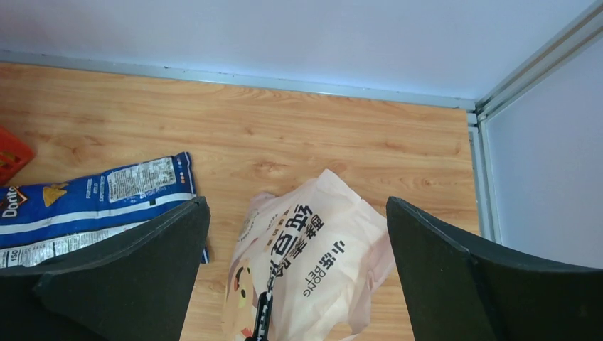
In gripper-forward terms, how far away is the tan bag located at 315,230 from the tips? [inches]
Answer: 2.9 in
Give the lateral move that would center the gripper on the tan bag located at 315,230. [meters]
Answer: Right by 0.023 m
